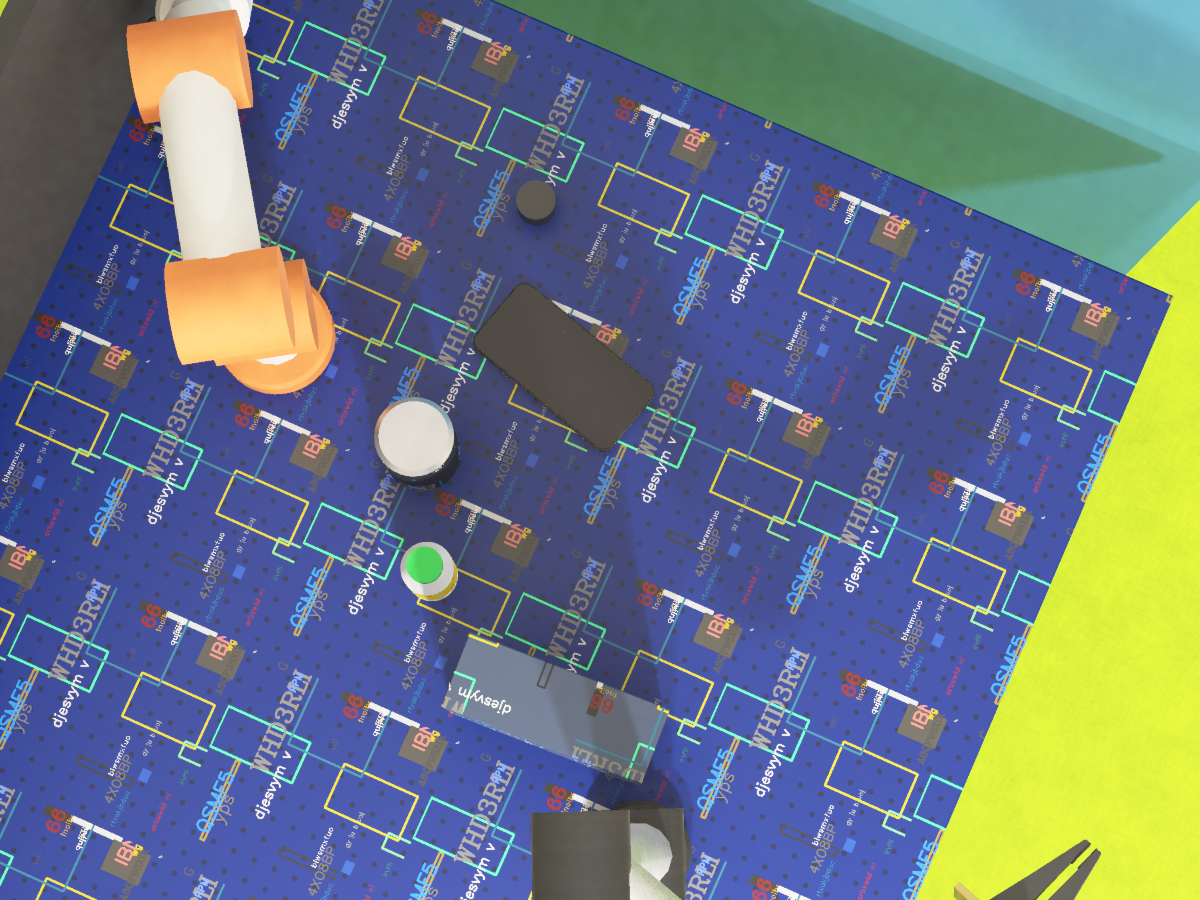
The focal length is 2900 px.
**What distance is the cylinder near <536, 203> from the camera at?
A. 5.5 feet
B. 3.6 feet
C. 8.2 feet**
C. 8.2 feet

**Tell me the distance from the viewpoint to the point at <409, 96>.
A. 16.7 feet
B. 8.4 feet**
B. 8.4 feet

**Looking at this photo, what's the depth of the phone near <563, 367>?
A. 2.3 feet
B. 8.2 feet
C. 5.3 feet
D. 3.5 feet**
B. 8.2 feet

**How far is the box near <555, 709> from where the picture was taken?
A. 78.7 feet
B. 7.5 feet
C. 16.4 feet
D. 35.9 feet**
B. 7.5 feet

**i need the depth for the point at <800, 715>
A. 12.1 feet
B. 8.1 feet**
B. 8.1 feet

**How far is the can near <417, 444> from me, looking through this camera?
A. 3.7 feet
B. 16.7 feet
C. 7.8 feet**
C. 7.8 feet

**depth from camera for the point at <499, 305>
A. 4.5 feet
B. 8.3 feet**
B. 8.3 feet

